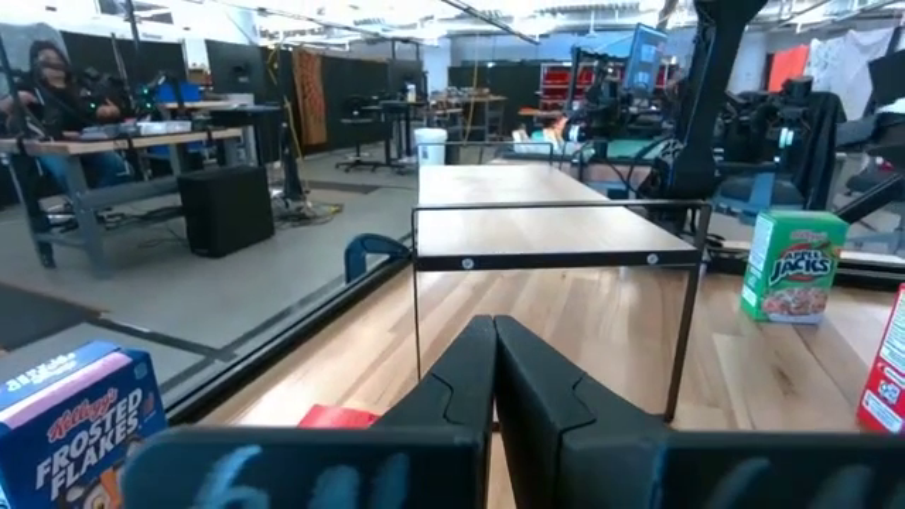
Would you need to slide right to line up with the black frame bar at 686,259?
yes

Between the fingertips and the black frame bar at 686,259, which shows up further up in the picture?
the black frame bar at 686,259

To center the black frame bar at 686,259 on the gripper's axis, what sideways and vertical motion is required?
right: 5.9 in, down: 2.1 in

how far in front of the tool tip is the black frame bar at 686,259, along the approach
7.9 in

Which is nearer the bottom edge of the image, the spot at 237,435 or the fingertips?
the spot at 237,435

